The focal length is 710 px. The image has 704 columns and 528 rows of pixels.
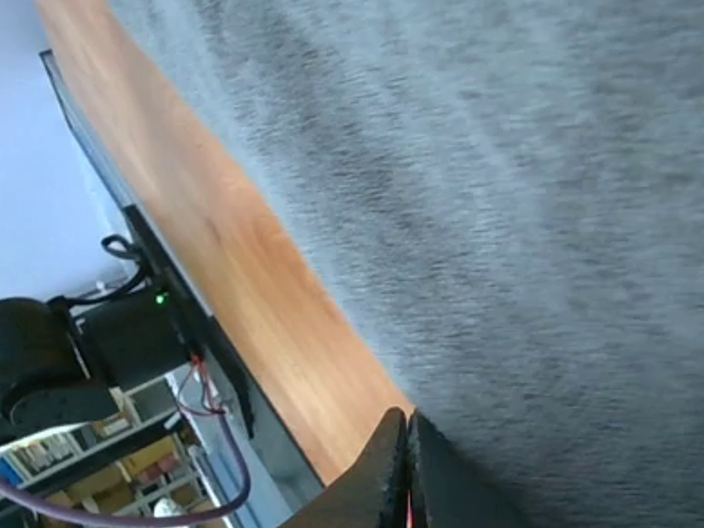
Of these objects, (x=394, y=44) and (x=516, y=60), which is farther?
(x=394, y=44)

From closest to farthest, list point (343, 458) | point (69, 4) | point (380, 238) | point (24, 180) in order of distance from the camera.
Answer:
1. point (380, 238)
2. point (343, 458)
3. point (69, 4)
4. point (24, 180)

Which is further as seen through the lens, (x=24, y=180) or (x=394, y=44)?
(x=24, y=180)

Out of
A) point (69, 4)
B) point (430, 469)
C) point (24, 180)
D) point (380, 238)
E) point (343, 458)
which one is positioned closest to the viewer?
point (430, 469)

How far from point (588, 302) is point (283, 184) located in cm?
8.6

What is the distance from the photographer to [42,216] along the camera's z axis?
776mm

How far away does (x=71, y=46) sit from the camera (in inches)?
19.77

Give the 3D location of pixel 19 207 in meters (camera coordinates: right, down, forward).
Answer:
(-0.339, -0.056, 0.757)

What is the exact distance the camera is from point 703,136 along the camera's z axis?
0.233 feet

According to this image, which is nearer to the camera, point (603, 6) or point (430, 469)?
point (603, 6)

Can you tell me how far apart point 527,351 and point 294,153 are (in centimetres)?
7.1

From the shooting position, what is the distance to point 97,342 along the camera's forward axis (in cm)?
47.7

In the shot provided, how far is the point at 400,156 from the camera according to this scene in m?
0.12

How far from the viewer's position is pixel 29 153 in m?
0.73

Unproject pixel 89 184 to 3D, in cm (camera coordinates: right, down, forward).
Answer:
(-27.7, -8.3, 78.4)

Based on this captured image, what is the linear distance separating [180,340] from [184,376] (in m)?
0.07

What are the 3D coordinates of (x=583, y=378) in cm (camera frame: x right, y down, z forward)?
(3.3, 1.6, 9.6)

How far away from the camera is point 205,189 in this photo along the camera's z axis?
331mm

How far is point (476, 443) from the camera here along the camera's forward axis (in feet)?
0.40

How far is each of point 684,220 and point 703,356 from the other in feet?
0.05

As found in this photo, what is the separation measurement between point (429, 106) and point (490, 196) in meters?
0.02

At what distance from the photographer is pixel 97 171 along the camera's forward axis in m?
0.68
